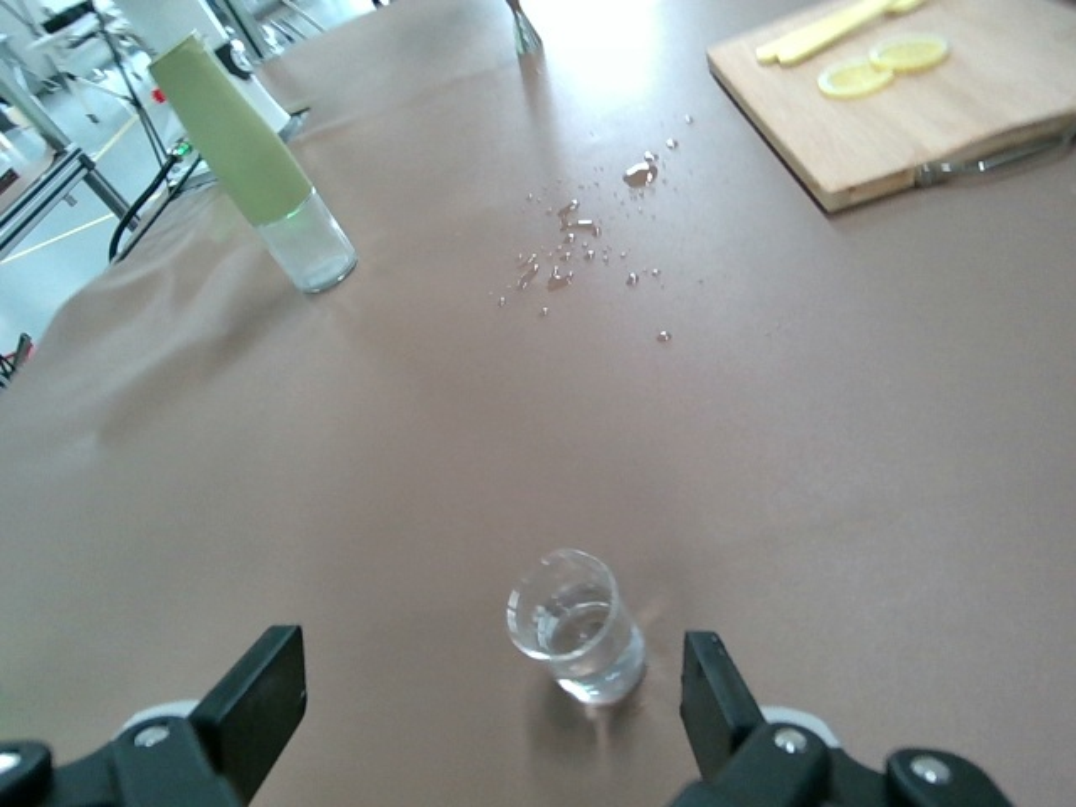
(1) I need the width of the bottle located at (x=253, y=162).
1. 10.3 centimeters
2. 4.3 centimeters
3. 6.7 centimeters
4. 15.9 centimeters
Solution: 3.
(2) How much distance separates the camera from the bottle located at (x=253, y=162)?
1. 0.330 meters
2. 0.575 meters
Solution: 2.
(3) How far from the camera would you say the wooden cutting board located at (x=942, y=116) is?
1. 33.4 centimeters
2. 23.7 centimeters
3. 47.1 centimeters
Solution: 3.
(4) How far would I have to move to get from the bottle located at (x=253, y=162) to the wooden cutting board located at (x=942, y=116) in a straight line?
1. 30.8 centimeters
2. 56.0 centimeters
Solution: 2.
